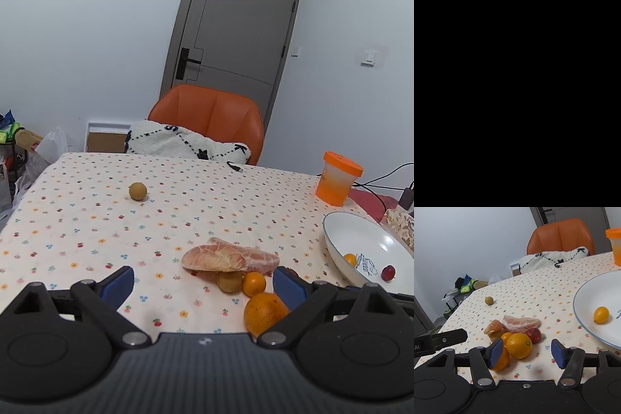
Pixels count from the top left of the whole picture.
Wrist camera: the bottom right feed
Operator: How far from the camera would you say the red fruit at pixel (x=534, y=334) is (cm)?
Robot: That's 22.2 cm.
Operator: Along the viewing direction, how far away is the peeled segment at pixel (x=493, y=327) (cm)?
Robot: It's about 24.7 cm away.
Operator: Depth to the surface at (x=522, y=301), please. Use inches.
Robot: Somewhere near 14.5 in.
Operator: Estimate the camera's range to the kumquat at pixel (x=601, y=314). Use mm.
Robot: It's roughly 183 mm from the lens.
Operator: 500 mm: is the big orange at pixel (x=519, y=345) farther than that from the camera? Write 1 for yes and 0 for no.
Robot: 0
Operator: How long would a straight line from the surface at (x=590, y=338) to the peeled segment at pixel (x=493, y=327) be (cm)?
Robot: Roughly 16.1 cm in a straight line.
